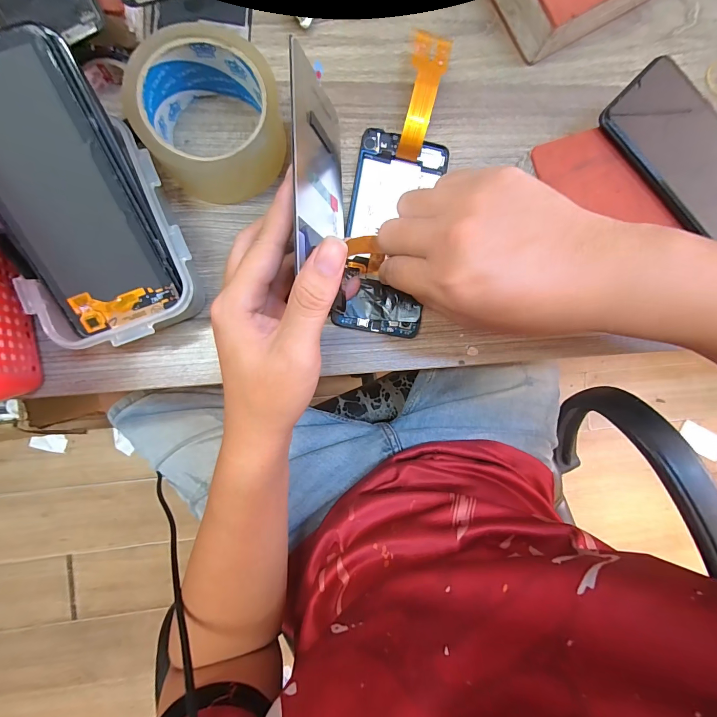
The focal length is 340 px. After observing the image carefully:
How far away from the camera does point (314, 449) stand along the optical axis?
449 millimetres

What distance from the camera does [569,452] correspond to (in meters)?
0.588

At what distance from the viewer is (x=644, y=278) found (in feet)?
0.573

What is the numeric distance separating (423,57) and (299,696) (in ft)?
1.489

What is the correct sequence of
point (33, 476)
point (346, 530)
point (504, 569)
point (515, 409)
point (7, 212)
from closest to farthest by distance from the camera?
point (7, 212)
point (504, 569)
point (346, 530)
point (515, 409)
point (33, 476)

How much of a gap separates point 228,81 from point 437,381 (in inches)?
15.62

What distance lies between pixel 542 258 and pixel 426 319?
0.414ft

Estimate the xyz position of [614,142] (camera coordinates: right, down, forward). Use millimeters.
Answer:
(198, -167, 265)

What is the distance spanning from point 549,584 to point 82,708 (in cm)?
154.1

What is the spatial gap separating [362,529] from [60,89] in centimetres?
39.5

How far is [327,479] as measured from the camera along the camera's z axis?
42.8 centimetres

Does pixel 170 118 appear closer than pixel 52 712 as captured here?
Yes

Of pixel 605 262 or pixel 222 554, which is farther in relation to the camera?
pixel 222 554

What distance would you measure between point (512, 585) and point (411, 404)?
0.281 meters

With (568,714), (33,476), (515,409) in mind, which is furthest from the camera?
(33,476)

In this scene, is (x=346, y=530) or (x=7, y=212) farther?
(x=346, y=530)

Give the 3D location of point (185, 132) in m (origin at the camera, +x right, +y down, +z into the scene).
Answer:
(-0.137, -0.179, 0.271)

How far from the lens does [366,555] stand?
0.318 meters

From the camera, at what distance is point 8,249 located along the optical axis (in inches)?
8.23

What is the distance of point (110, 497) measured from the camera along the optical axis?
0.967 meters

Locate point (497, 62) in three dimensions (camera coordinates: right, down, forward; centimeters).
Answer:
(12.1, -25.8, 29.9)

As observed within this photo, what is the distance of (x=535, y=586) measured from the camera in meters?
0.232

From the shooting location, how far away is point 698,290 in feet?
0.576
